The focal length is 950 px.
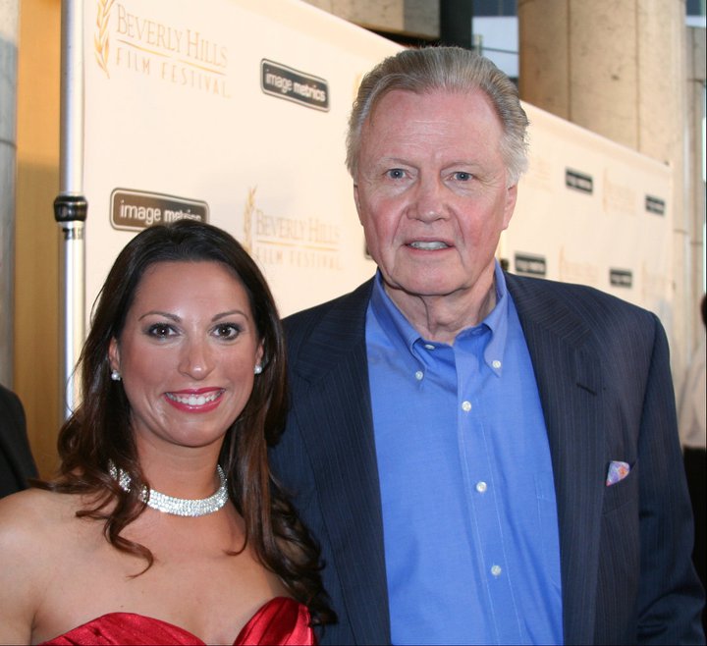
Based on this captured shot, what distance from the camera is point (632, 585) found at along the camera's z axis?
207cm

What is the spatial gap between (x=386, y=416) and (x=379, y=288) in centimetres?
33

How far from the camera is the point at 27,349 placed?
2.93 meters

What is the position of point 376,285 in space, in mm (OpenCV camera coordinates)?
(55, -90, 2242)

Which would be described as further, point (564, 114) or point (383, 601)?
point (564, 114)

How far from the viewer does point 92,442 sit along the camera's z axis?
1980 mm

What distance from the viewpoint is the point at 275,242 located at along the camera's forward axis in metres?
3.24

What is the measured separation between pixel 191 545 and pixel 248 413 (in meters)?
0.35

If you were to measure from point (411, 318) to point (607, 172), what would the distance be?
14.1 feet

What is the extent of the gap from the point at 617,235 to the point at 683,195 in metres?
2.62

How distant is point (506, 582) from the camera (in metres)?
1.94

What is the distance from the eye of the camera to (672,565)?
2.18 m

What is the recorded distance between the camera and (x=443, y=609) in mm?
1904

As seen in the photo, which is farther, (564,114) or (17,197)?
(564,114)

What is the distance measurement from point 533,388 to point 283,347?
57 centimetres

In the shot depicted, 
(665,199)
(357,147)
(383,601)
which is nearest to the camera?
(383,601)

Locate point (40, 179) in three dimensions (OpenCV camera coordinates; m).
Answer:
(-1.00, -0.46, 3.02)

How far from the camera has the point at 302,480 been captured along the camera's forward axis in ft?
6.84

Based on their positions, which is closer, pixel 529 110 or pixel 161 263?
pixel 161 263

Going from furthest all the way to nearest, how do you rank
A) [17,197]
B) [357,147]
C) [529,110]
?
[529,110], [17,197], [357,147]

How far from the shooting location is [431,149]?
2.09 m

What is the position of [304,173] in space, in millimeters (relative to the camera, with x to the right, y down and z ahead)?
(-172, -531, 3357)

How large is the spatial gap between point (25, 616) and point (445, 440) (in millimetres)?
894
